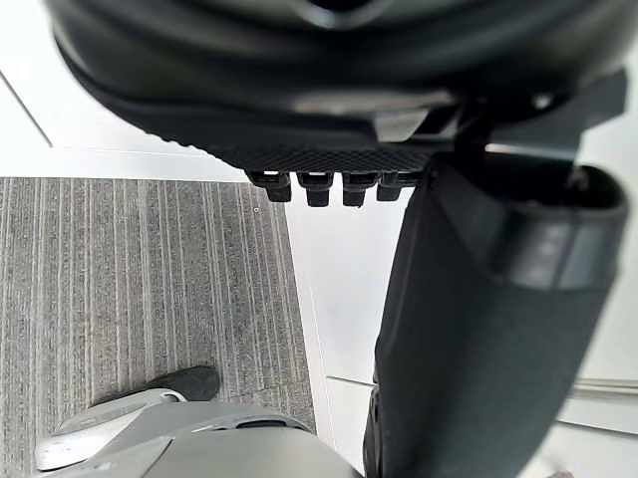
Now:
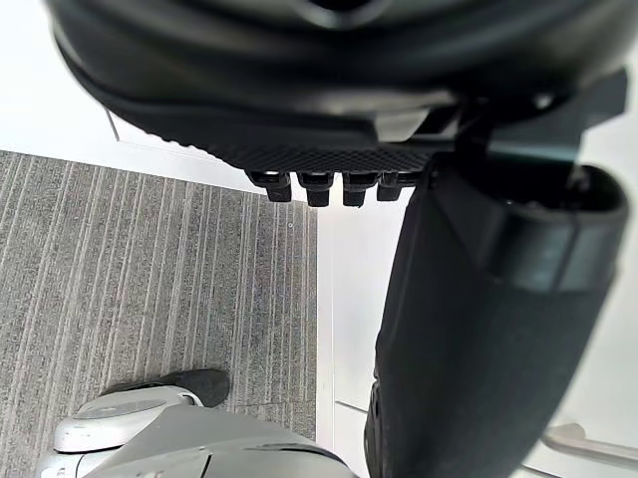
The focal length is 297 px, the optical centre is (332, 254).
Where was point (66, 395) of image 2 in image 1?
[52, 416]
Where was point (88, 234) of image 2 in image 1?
[41, 251]
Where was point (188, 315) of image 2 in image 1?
[164, 317]
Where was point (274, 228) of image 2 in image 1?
[239, 215]
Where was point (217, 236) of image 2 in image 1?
[180, 232]
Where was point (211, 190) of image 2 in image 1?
[165, 185]
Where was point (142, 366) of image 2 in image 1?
[125, 376]
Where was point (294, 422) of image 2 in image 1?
[291, 403]
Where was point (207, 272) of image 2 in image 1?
[176, 271]
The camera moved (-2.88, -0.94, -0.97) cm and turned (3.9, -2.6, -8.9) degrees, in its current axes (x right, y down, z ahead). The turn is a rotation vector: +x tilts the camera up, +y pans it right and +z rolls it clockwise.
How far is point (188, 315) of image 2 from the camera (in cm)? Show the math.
Same point in image 1: (164, 317)
Lens distortion: small
Corrected for the turn = (164, 317) rotated by (-3.9, 2.6, 8.9) degrees = (170, 311)
Shift in x = 170 − 188 = -18 px
Pixels from centre = 170 − 332 = -162 px
Depth = (focal length × move right − pixels from centre × move ahead) / shift = (297 × (-2.88) − (-162) × (-0.97)) / (-18) = (-855.36 − 157.14) / (-18) = -1012.5 / (-18) = 56.2 cm
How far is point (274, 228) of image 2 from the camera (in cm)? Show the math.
Same point in image 1: (239, 215)
Lens distortion: small
Corrected for the turn = (239, 215) rotated by (-3.9, 2.6, 8.9) degrees = (260, 223)
Shift in x = 260 − 274 = -14 px
Pixels from centre = 260 − 332 = -72 px
Depth = (focal length × move right − pixels from centre × move ahead) / shift = (297 × (-2.88) − (-72) × (-0.97)) / (-14) = (-855.36 − 69.84) / (-14) = -925.2 / (-14) = 66.1 cm
